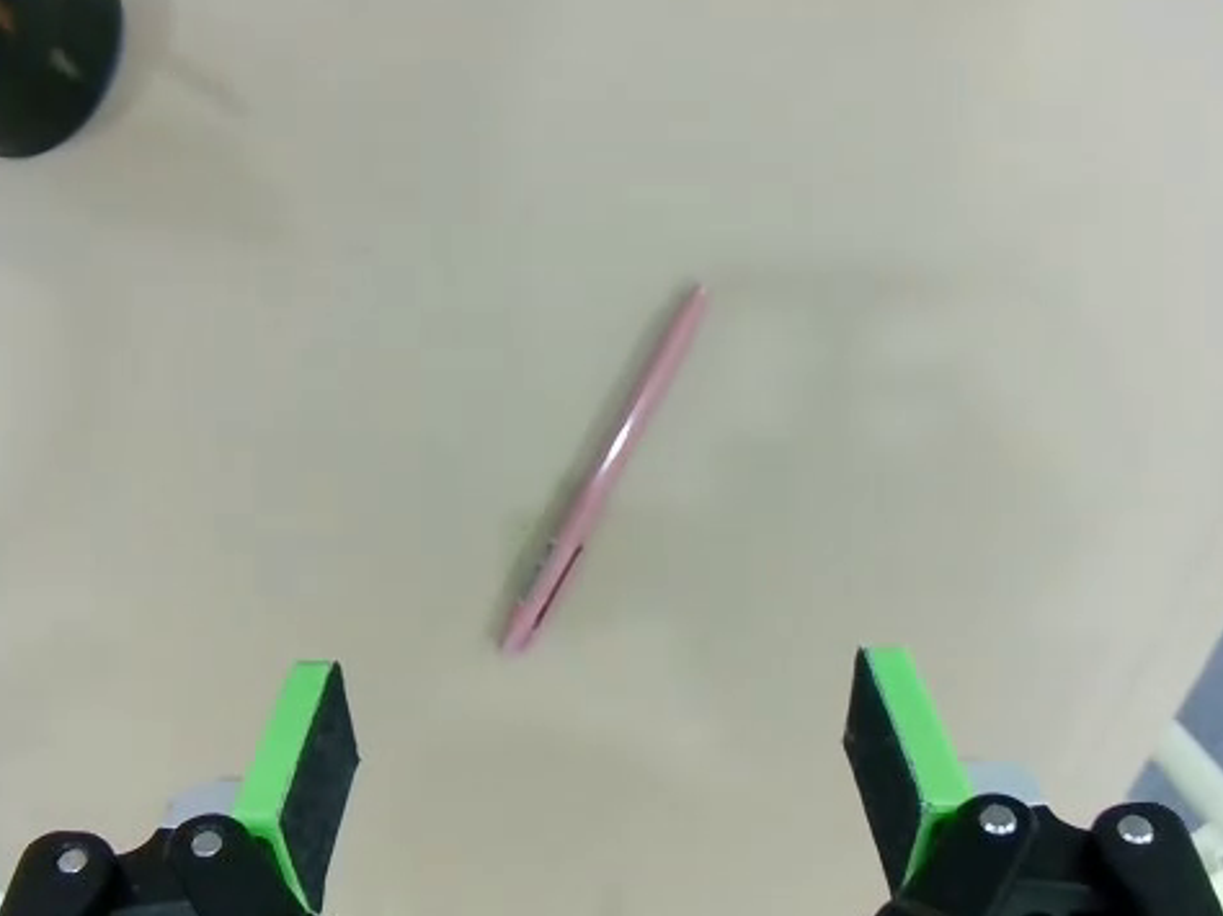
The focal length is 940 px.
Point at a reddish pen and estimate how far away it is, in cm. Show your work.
Pixel: (664, 365)
Endpoints: (512, 651), (701, 290)
Size in pixels = sqrt((701 - 512)^2 + (651 - 290)^2) = 407 px
Actual size: about 13.9 cm
Depth = focal length * actual size / size in pixels = 940 * 13.9 / 407 = 32.1 cm
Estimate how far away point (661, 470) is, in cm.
31.7
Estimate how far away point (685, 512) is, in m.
0.32
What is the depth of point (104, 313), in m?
0.31
